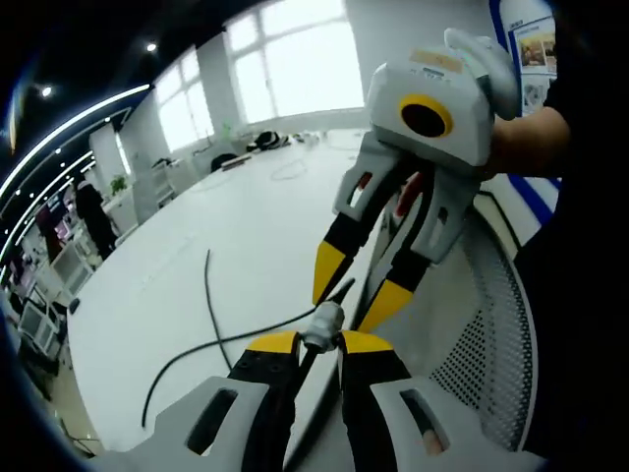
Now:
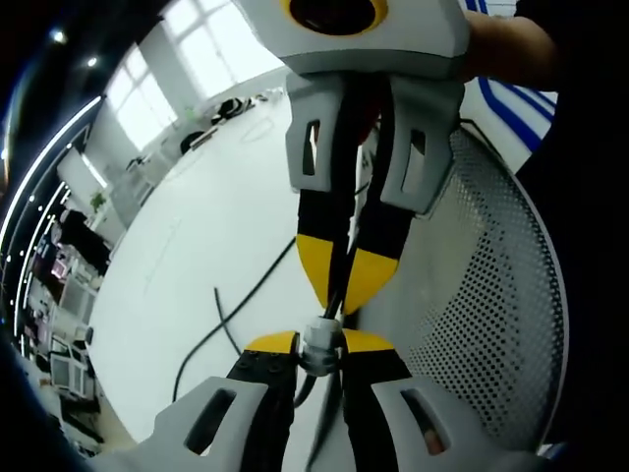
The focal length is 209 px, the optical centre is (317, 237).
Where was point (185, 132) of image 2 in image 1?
[219, 150]
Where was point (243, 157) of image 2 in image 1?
[271, 192]
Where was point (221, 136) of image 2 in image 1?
[253, 165]
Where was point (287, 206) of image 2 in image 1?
[305, 249]
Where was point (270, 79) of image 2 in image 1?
[309, 121]
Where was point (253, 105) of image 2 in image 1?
[289, 143]
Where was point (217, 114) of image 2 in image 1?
[254, 142]
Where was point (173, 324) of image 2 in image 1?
[167, 327]
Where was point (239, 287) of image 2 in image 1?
[243, 313]
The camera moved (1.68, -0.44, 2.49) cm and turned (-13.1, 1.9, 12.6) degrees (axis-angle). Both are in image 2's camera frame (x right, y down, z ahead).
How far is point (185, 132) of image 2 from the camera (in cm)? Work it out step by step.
Match in image 1: (219, 150)
Lens distortion: too large to triangulate
Depth ≈ 127.3 cm
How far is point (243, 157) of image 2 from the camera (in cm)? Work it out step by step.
Match in image 1: (271, 192)
Lens distortion: too large to triangulate
Depth ≈ 69.3 cm
